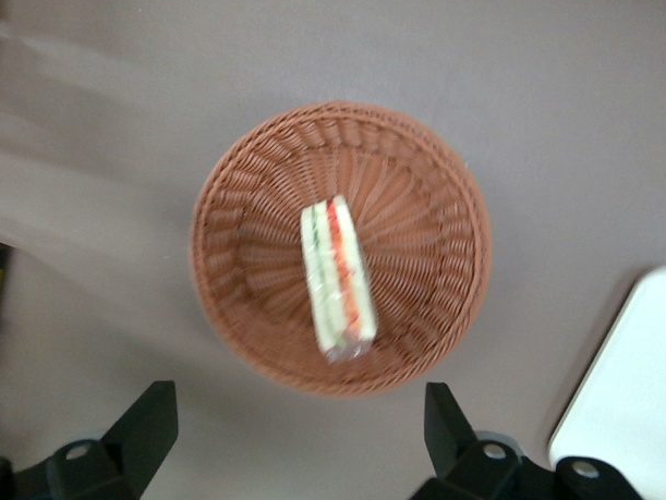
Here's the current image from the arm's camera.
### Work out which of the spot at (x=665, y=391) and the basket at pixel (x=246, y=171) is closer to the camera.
the basket at pixel (x=246, y=171)

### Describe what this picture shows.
A wrapped sandwich sits in a round brown woven basket on a grey surface, with black gripper fingers at the bottom and part of a white object at the right.

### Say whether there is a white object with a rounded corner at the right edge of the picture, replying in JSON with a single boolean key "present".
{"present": true}

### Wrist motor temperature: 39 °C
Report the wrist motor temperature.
The wrist motor temperature is 39 °C.

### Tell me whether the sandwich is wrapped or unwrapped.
The sandwich is wrapped in clear plastic.

